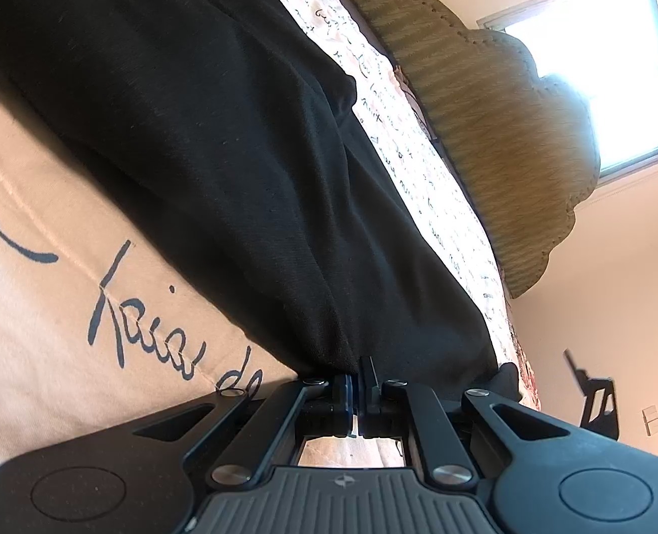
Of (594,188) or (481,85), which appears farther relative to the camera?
(594,188)

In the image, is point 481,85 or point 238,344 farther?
point 481,85

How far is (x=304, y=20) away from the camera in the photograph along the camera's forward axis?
0.31m

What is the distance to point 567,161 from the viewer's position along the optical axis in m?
1.62

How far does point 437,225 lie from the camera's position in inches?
18.18

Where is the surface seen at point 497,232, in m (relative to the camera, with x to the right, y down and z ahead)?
(0.979, -0.207, 2.027)

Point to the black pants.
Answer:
[227, 152]

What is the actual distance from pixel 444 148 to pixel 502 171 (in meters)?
0.34

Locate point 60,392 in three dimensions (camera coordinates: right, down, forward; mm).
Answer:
(-58, 26, 62)

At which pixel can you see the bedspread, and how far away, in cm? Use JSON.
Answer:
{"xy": [21, 323], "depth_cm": 5.7}

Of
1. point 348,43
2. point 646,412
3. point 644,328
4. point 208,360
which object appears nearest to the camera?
point 208,360

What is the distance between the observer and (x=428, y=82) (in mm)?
1409

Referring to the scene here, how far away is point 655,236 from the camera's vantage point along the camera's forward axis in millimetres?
1972

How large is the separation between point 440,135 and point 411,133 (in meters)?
1.16

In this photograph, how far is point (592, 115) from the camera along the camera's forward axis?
4.640 feet

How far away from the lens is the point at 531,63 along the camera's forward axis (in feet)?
4.21

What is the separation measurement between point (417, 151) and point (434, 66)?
107.7 centimetres

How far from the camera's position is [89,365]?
69 mm

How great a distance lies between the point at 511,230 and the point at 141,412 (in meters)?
2.24
